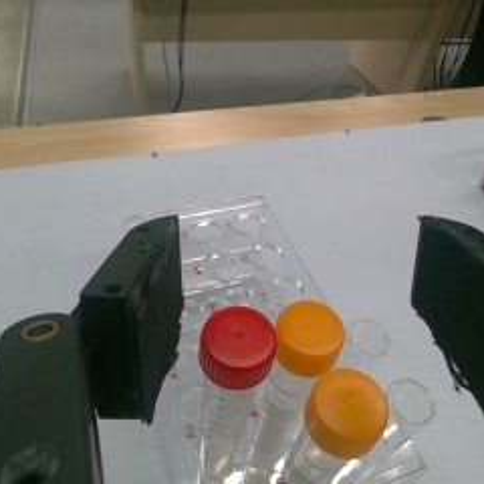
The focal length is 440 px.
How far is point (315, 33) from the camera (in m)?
1.528
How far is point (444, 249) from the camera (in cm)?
9.3
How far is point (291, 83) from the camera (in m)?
2.035
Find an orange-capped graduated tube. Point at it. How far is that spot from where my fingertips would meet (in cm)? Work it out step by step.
Where the fingertips would meet: at (292, 250), depth ≈ 11.2 cm
Orange-capped graduated tube: at (347, 402), depth ≈ 11.4 cm
Forward = object depth − fingertip depth = 11.4 − 11.2 = 0.2 cm
Right of the fingertips ≈ 1.5 cm
Down from the fingertips ≈ 4.0 cm
Straight-line distance = √(forward² + right² + down²) = √(0.2² + 1.5² + 4.0²) = 4.3 cm
